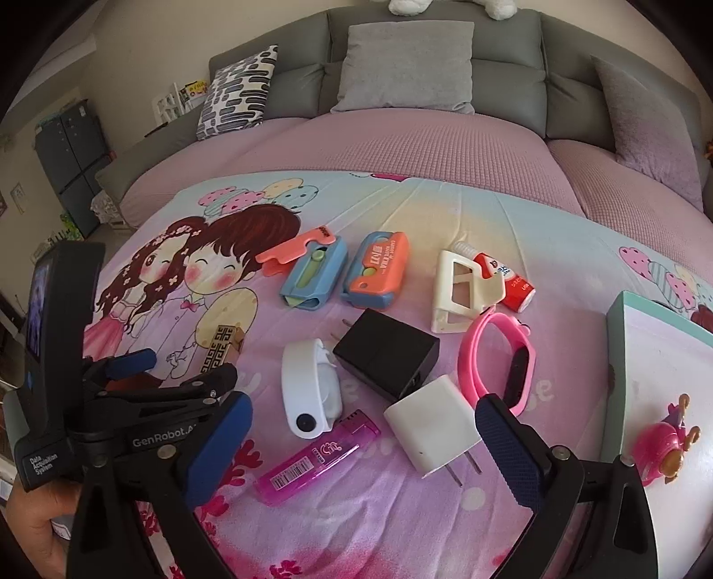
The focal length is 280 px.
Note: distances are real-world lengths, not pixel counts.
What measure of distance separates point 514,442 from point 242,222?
33.0 cm

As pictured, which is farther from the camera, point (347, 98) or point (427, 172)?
point (347, 98)

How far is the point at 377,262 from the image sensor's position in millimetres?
200

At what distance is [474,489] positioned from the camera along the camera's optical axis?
11.7cm

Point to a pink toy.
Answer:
[664, 445]

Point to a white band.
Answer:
[308, 392]

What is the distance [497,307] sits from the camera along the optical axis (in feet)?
0.606

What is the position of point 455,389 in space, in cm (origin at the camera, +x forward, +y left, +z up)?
(13.4, -4.9, -3.9)

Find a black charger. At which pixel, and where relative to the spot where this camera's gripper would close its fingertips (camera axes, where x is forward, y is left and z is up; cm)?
(385, 356), offset (1.9, -1.2, 1.4)

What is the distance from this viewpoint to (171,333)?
0.214 meters

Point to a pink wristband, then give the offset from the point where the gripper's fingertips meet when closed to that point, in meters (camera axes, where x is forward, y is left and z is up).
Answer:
(495, 361), offset (0.032, -0.085, 0.007)

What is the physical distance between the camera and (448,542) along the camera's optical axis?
0.101 m

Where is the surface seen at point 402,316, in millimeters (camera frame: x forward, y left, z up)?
(192, -29, -1)

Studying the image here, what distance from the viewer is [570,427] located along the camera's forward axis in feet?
0.402

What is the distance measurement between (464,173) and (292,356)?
1.156 feet

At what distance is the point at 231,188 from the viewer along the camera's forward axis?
0.373 meters

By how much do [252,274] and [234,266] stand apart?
0.096 feet

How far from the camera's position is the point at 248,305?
0.218 metres

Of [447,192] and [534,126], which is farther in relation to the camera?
[534,126]

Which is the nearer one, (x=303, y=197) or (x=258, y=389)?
(x=258, y=389)

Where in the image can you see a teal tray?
(620, 338)

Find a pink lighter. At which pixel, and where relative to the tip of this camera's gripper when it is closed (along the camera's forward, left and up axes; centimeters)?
[319,463], offset (0.2, 2.4, -4.3)

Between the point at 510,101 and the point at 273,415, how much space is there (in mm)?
919
